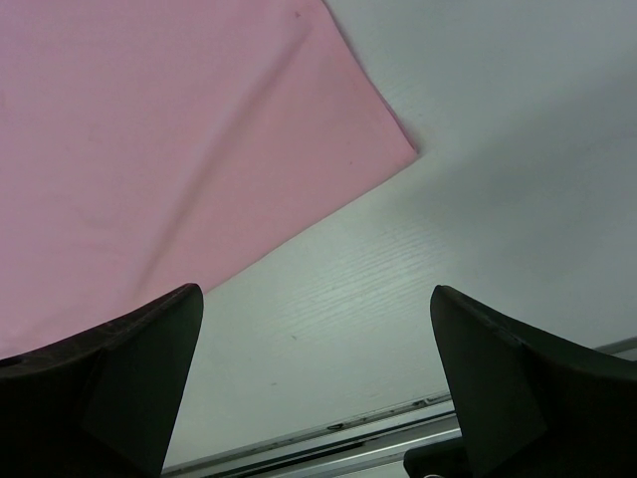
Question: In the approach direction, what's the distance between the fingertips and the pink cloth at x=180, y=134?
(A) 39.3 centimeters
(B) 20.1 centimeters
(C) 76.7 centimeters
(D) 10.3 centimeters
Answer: B

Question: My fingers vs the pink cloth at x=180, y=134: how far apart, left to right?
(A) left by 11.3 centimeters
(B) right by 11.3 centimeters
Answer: A

